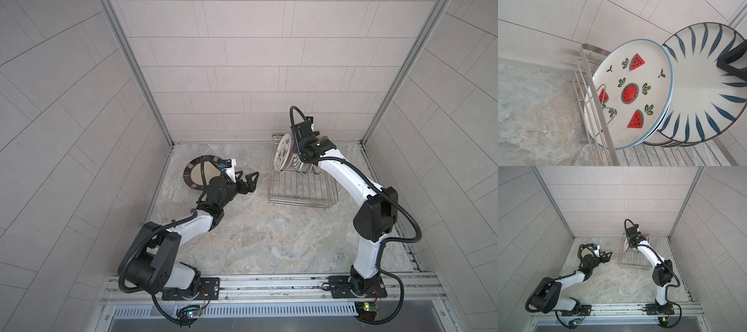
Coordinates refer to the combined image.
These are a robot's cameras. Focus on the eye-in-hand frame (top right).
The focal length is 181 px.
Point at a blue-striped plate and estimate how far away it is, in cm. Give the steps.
Pixel: (695, 94)
Endpoints: (703, 141), (710, 22)
Apparent size = sqrt((710 - 703)**2 + (141 - 22)**2) = 119 px
Real size ~ 18.8 cm
Depth = focal length * real size / apparent size = 181 * 18.8 / 119 = 28.6 cm
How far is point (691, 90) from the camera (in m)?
0.324
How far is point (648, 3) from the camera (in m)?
0.502
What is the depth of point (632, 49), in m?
0.370
